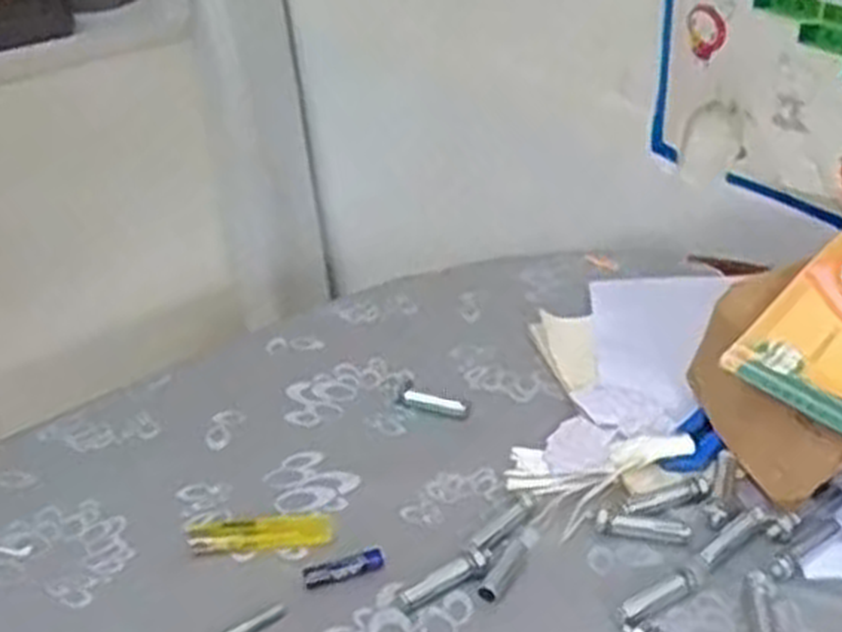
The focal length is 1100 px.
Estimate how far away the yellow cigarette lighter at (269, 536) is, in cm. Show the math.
Endpoints: (186, 540), (334, 529)
Physical span ≈ 8.0 cm
Span in pixels = √((334 - 186)² + (540 - 529)²) = 148 px
Depth = focal length · physical span / span in pixels = 1100 · 8.0 / 148 = 59.5 cm
